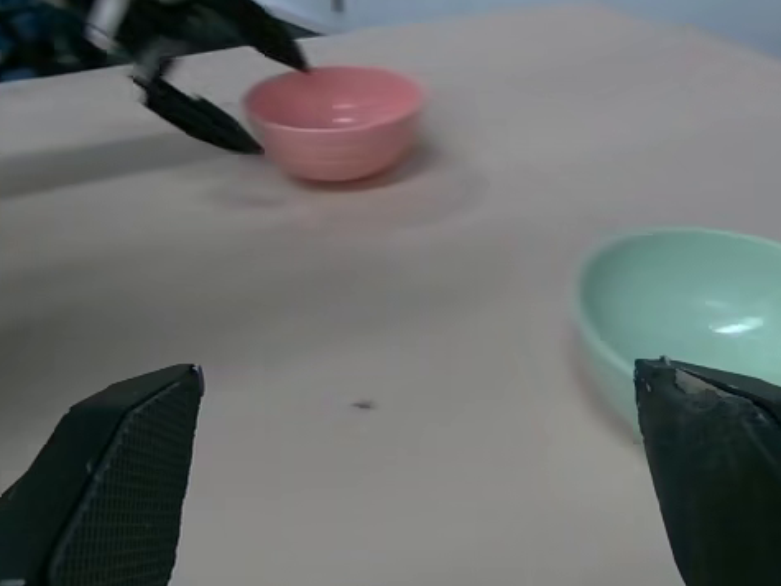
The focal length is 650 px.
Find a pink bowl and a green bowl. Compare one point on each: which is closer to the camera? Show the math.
Pink bowl: at (334, 111), depth ≈ 49.9 cm
Green bowl: at (748, 305), depth ≈ 31.7 cm
Compare the depths: 31.7 < 49.9
Closer: green bowl
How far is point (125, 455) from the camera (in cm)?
7.1
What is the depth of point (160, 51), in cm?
40.4
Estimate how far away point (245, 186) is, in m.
0.455
